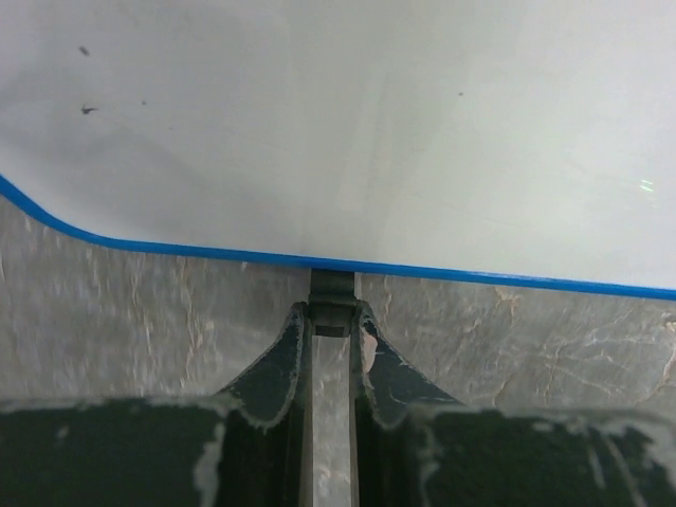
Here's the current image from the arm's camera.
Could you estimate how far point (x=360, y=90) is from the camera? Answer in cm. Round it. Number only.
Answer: 14
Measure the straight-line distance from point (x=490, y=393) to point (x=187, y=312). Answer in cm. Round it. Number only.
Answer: 12
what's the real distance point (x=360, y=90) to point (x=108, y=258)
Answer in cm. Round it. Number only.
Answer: 11
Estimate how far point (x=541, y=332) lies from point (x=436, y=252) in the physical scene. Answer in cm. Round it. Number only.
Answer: 5
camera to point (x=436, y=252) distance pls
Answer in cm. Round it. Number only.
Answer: 15
